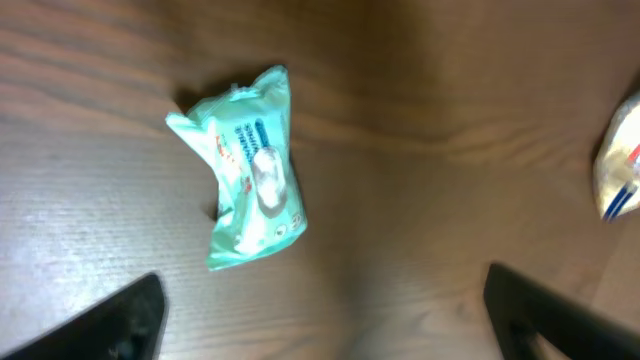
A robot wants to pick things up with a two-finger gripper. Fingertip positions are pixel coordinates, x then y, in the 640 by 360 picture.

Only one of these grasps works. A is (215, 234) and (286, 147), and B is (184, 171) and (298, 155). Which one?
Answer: B

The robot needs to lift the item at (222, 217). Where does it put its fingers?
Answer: [[188, 175], [299, 155]]

